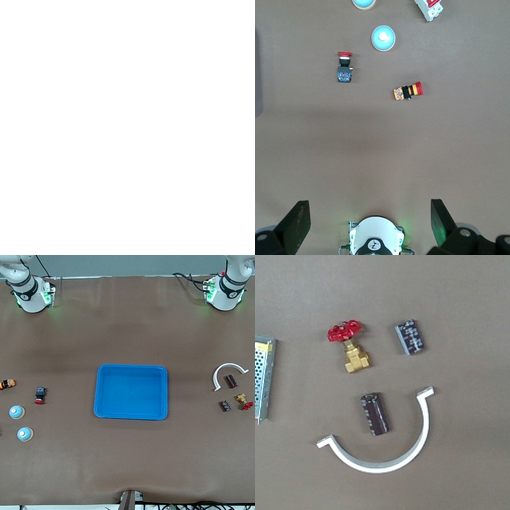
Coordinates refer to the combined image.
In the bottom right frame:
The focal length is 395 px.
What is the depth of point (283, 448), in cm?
64.5
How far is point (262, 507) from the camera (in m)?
0.665
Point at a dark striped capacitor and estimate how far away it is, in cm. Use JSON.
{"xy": [376, 414], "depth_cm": 60.0}
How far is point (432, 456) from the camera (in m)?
0.632
